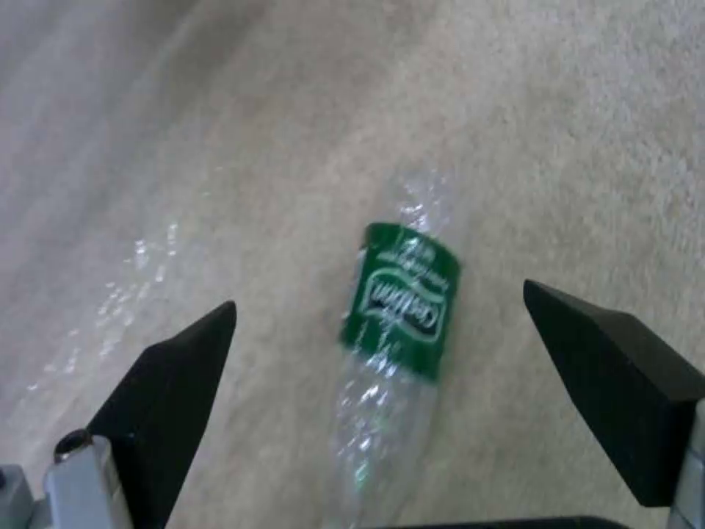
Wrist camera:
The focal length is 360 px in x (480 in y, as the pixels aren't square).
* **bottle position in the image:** (393, 324)
